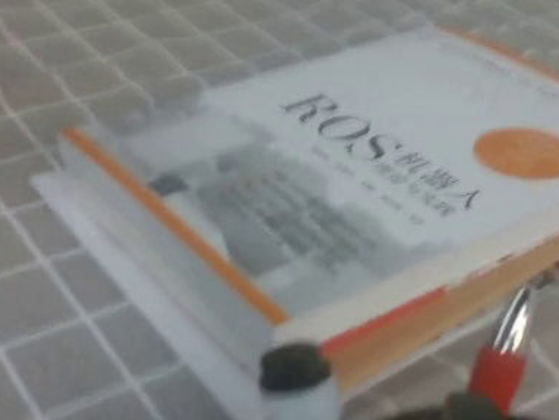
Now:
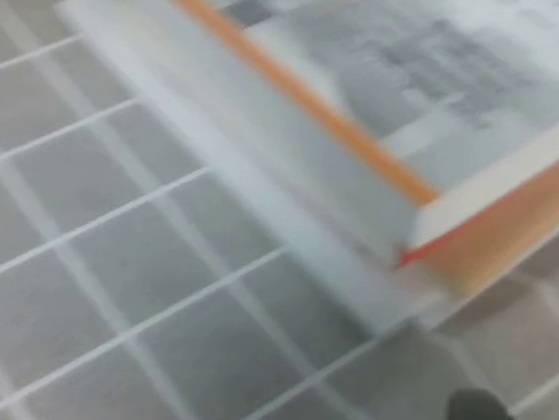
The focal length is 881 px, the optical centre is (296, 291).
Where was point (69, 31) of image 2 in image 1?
[38, 198]
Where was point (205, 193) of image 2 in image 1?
[125, 320]
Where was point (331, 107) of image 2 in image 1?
[220, 254]
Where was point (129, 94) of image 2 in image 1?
[77, 245]
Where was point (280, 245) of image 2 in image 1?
[178, 360]
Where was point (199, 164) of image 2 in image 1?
[125, 298]
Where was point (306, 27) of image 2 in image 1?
[213, 197]
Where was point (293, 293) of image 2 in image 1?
[182, 395]
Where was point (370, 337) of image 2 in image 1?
out of view
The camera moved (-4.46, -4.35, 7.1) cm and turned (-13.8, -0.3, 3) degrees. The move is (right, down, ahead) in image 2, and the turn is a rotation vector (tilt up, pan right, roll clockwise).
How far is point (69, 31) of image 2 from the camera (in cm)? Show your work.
In image 1: (38, 198)
Lens distortion: small
Corrected for the turn = (38, 198) rotated by (13.8, 0.3, -3) degrees = (18, -11)
Disparity in x = 18 − 69 = -51 px
Pixels from centre = 18 − 296 = -278 px
Depth = (focal length × move right − pixels from centre × move ahead) ÷ disparity = (881 × (-4.46) − (-278) × 7.1) ÷ (-51) = (-3929.26 − (-1973.8)) ÷ (-51) = -1955.46 ÷ (-51) = 38.3 cm
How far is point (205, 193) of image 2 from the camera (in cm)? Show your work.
In image 1: (125, 320)
Lens distortion: small
Corrected for the turn = (125, 320) rotated by (13.8, 0.3, -3) degrees = (123, 114)
Disparity in x = 123 − 205 = -82 px
Pixels from centre = 123 − 296 = -173 px
Depth = (focal length × move right − pixels from centre × move ahead) ÷ disparity = (881 × (-4.46) − (-173) × 7.1) ÷ (-82) = (-3929.26 − (-1228.3)) ÷ (-82) = -2700.96 ÷ (-82) = 32.9 cm
